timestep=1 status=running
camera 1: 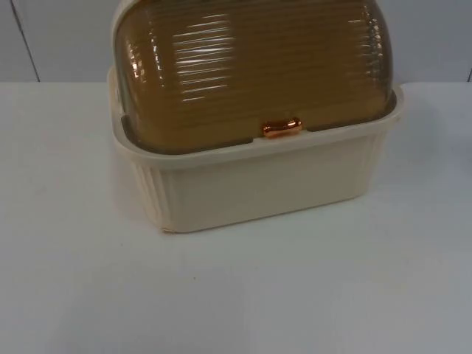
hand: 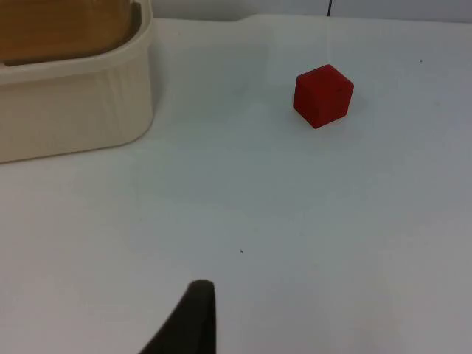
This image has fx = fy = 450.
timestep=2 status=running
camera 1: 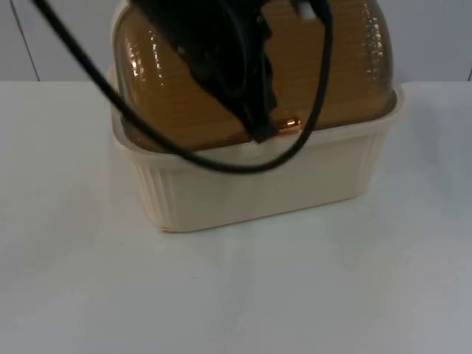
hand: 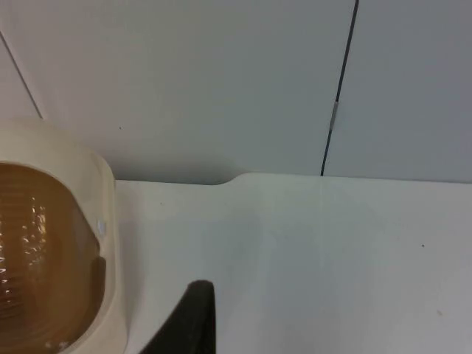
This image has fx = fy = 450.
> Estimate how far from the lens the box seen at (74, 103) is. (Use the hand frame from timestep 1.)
roughly 18.5 inches
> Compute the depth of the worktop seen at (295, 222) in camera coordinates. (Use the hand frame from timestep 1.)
roughly 18.7 inches
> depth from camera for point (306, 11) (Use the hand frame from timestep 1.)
roughly 29.2 inches
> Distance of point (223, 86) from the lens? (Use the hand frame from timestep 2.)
roughly 22.2 inches
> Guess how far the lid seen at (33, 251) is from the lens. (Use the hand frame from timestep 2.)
roughly 15.2 inches
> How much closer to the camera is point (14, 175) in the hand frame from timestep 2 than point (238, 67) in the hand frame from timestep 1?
11.5 inches
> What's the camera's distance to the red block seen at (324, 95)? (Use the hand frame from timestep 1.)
roughly 21.1 inches
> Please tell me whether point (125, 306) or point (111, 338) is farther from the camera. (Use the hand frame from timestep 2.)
point (125, 306)
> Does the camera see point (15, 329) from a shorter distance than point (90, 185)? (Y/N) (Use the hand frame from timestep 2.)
Y
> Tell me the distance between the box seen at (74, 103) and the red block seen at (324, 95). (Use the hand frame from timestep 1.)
roughly 11.0 inches
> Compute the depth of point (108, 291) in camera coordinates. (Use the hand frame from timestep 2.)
roughly 16.7 inches
